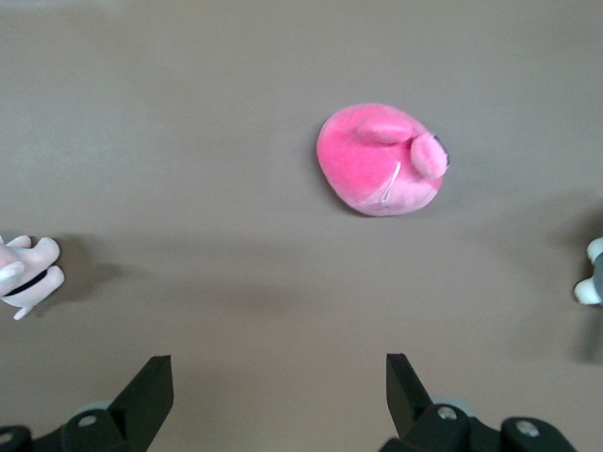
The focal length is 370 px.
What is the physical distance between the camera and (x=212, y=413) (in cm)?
65.8

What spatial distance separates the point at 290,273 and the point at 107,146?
14.97 inches

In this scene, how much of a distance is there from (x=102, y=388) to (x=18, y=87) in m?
0.548

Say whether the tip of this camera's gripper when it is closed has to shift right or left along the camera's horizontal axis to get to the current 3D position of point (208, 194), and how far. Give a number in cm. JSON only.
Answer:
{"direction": "left", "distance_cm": 15.1}

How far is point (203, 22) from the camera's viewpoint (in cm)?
59.2

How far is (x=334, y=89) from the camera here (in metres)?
0.594

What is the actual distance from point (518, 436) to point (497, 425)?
680 mm

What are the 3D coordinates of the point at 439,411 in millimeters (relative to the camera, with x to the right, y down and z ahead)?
(39, 53, 105)

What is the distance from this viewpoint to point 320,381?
0.642 metres

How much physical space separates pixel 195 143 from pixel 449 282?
19.27 inches

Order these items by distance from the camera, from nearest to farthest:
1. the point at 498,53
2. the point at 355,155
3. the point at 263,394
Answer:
the point at 355,155
the point at 498,53
the point at 263,394

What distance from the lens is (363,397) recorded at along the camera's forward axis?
64.1 cm

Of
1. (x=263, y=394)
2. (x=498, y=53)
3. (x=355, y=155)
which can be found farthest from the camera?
(x=263, y=394)

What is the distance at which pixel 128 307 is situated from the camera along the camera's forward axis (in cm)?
64.4

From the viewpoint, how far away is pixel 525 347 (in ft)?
2.032

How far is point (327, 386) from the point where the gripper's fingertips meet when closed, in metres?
0.530

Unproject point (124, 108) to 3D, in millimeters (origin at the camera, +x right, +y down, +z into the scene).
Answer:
(-302, -200, 610)

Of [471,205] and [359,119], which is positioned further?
[471,205]

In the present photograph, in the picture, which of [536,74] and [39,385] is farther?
[39,385]

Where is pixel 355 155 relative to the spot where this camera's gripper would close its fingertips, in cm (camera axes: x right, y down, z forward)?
(7.9, -15.4, 31.4)

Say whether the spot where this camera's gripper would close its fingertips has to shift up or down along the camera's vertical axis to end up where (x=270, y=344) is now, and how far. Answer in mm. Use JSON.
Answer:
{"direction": "down", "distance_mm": 145}

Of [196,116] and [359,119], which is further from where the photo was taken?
[196,116]

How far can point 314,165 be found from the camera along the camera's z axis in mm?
607

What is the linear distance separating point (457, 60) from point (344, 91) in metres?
0.187

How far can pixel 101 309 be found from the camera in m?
0.647

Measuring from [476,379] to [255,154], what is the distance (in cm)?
54.1

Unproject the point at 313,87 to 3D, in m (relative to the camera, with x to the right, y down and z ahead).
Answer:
(0.016, -0.230, 0.595)
